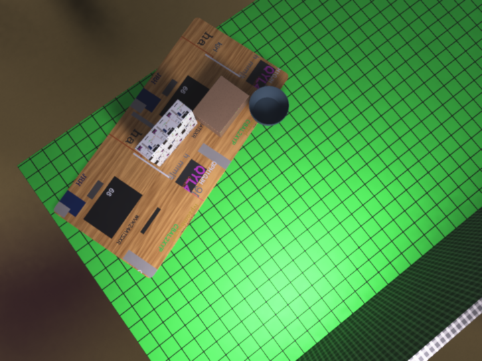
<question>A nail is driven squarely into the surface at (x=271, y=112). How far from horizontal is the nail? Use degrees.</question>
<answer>90</answer>
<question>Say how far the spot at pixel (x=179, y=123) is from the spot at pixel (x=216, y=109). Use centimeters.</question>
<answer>11.8</answer>
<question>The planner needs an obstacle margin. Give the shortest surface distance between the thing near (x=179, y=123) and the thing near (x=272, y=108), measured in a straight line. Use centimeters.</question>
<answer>14.7</answer>
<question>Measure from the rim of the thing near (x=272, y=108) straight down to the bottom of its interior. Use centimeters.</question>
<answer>4.2</answer>
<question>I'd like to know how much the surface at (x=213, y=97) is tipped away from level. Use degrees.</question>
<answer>0</answer>
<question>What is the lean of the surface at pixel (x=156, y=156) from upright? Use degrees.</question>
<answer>1</answer>
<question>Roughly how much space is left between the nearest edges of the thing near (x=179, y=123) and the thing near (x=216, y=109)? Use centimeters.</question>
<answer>0.6</answer>
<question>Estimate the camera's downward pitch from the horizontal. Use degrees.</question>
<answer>84</answer>
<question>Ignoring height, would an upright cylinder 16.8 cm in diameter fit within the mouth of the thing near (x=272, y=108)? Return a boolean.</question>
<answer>False</answer>
